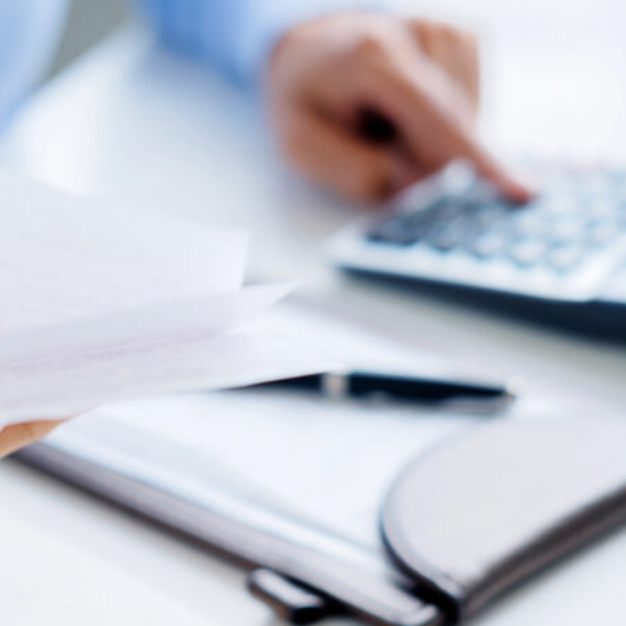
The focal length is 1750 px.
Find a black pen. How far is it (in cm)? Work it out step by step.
Location: (395, 388)
Opposite edges: (244, 388), (515, 393)
Apparent size = √((515 - 244)² + (393 - 388)²) = 271 px
Physical size ≈ 8.2 cm
Depth = focal length × physical size / apparent size = 1750 × 8.2 / 271 = 53.0 cm
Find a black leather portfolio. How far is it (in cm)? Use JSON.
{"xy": [382, 494], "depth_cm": 48.4}
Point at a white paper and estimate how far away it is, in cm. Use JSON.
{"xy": [39, 289], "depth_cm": 37.9}
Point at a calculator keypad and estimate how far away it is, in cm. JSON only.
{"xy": [541, 220], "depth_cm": 61.8}
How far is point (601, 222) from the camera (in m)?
0.61
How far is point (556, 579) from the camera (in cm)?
46.5
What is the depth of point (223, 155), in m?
0.76
